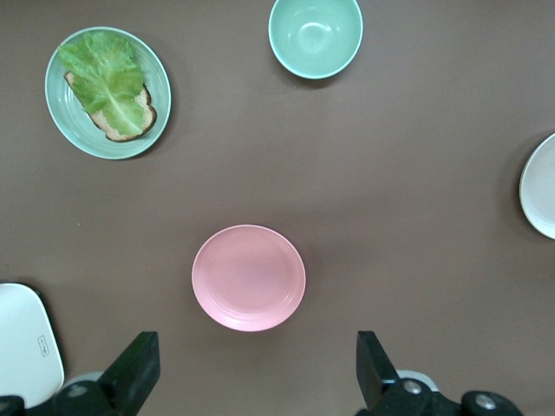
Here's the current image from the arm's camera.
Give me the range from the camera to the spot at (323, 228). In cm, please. Approx. 58.7 centimetres
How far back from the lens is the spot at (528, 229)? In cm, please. Approx. 58.0 centimetres
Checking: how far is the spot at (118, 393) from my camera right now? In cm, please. Approx. 11.4 centimetres
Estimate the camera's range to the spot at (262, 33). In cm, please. Approx. 52.5 centimetres
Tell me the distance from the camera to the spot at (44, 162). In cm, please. Approx. 57.2 centimetres
